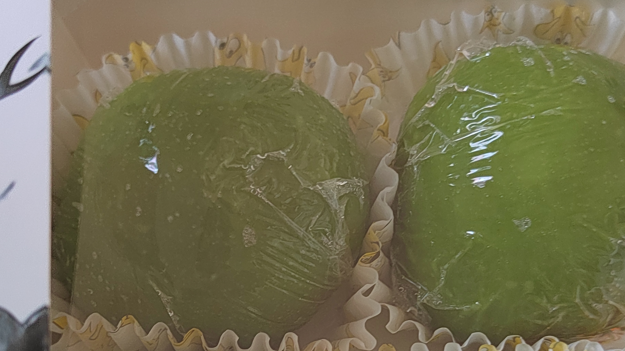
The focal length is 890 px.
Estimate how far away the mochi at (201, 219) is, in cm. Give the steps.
Edge pixels: (79, 204), (368, 204)
Real size ≈ 5.5 cm
Apparent size = 368 − 79 = 289 px
Depth = focal length × real size ÷ apparent size = 890 × 5.5 ÷ 289 = 16.9 cm
